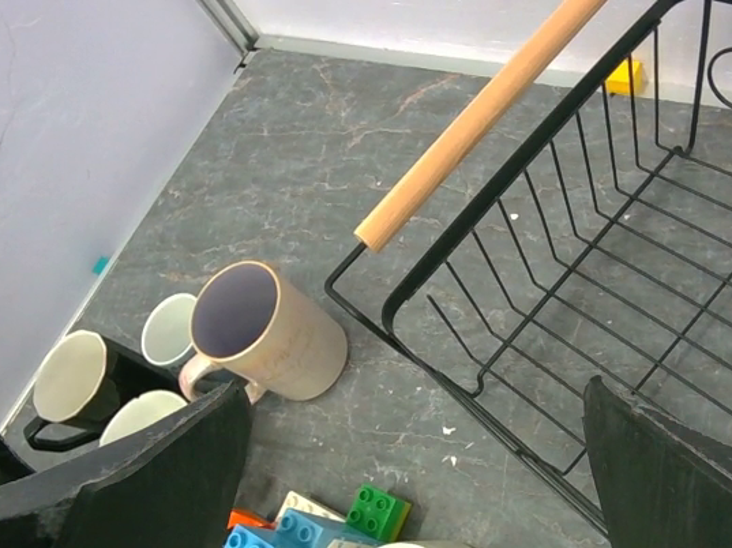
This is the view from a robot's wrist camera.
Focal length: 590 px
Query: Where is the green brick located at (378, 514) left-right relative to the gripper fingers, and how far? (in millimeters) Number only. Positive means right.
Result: -30
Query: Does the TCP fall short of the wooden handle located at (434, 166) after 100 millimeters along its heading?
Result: Yep.
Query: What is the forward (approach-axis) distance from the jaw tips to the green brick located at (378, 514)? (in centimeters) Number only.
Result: 8.6
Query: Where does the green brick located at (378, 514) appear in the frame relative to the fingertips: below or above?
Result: Below.
